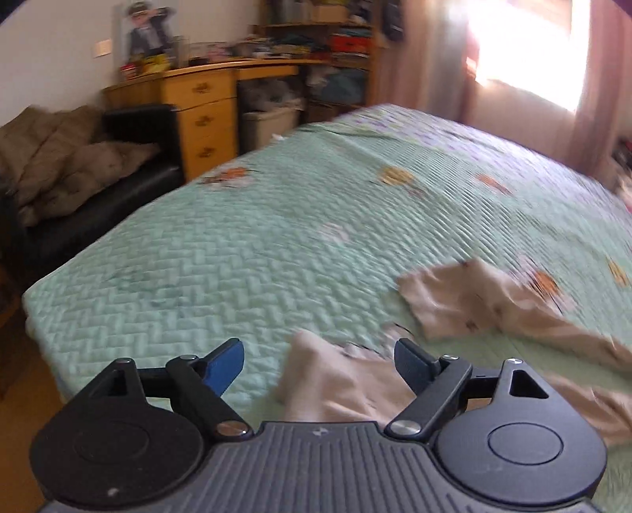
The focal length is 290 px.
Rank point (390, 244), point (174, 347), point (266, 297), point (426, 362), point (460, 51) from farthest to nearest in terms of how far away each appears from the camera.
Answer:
point (460, 51) > point (390, 244) > point (266, 297) > point (174, 347) > point (426, 362)

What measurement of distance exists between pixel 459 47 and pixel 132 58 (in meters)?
2.190

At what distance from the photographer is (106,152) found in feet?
2.396

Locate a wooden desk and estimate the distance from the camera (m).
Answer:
(205,110), 1.121 m

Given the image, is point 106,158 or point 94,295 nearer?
point 94,295

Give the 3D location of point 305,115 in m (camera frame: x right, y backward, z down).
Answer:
(-0.107, -2.047, -1.204)

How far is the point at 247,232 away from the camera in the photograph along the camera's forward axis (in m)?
0.396

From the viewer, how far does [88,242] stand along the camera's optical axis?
67.4cm

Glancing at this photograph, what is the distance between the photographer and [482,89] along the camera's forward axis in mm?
1699

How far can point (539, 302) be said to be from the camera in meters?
0.287

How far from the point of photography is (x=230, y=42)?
1.609 meters

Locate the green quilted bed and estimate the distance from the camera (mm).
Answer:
[221, 252], 359 mm

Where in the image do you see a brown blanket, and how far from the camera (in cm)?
(79, 166), 64.6 cm

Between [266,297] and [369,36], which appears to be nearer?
[266,297]

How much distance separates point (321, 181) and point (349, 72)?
1.846 meters

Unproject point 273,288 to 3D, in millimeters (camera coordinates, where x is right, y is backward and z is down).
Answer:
(-51, -319, 18)

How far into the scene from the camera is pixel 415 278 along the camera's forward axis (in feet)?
1.105

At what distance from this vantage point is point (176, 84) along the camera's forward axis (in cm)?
90.5

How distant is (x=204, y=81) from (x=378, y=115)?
0.778 m

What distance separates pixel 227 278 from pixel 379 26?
7.137 feet
